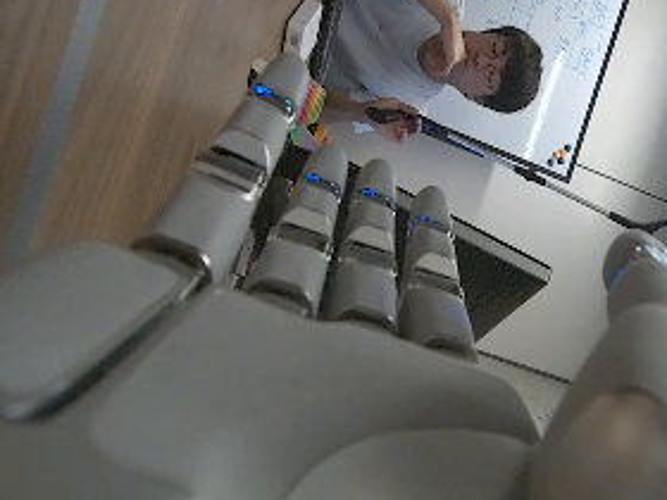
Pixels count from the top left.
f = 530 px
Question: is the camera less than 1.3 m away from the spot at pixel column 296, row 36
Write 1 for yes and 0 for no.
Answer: 1

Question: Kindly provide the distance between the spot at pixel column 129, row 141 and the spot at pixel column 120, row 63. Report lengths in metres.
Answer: About 0.052 m

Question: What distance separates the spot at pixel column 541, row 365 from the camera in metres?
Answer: About 2.303 m

